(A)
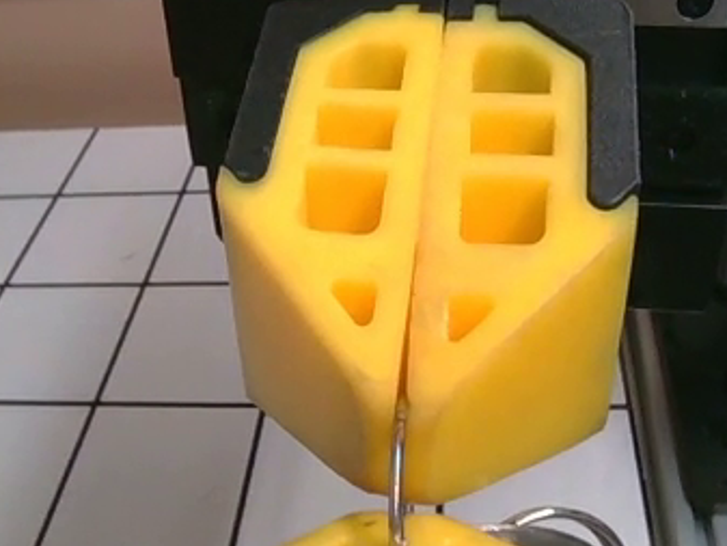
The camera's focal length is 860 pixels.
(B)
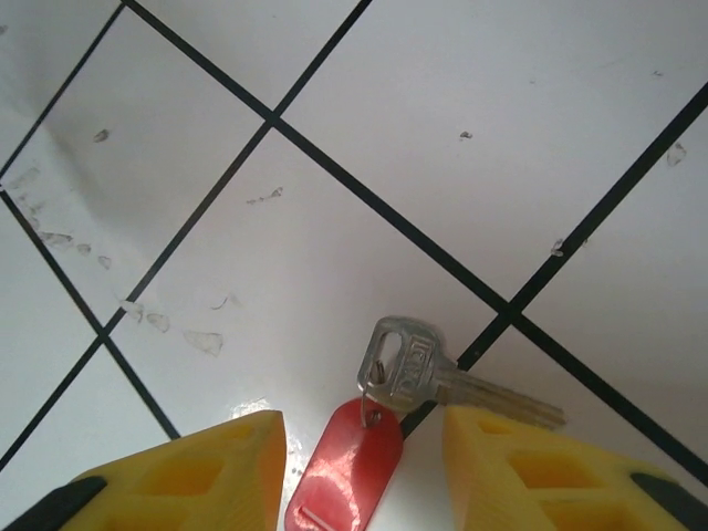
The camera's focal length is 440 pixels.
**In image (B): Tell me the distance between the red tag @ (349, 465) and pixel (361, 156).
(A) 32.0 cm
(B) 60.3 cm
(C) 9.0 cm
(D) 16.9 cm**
(C) 9.0 cm

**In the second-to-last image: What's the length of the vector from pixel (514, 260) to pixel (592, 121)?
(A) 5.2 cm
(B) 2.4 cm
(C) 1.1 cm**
(B) 2.4 cm

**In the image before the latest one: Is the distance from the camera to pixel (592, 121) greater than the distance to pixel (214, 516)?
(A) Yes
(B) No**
(B) No

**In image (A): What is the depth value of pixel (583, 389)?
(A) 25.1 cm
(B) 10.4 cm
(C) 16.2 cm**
(B) 10.4 cm

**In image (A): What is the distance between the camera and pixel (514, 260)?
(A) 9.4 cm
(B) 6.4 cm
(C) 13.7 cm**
(A) 9.4 cm

